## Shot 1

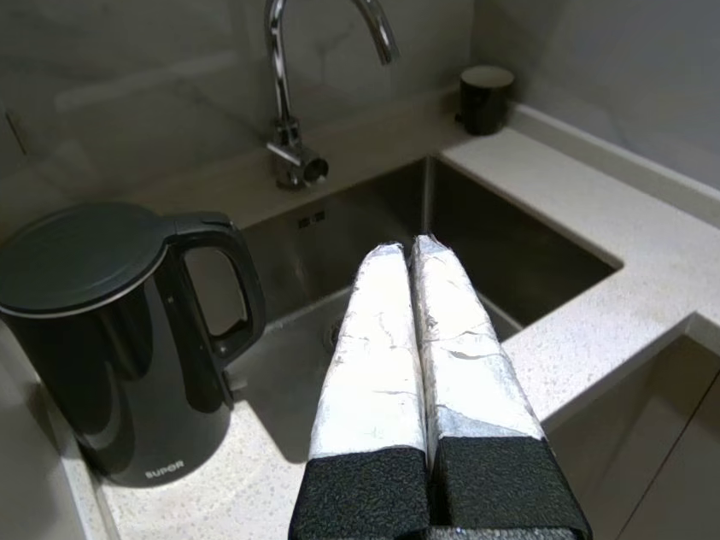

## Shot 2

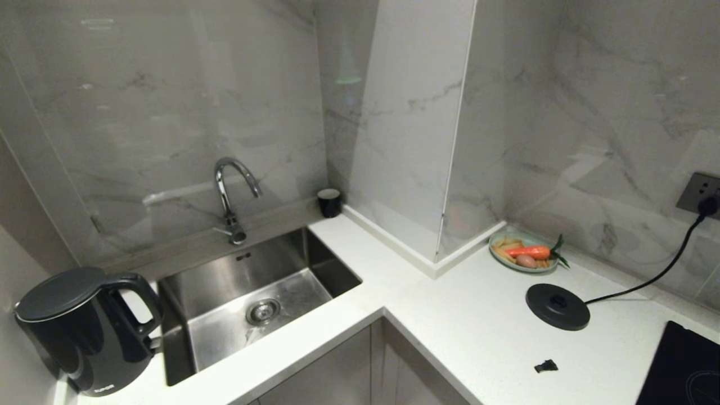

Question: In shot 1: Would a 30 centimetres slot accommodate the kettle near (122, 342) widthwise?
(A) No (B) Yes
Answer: B

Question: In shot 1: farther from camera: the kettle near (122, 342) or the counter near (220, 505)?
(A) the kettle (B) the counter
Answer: B

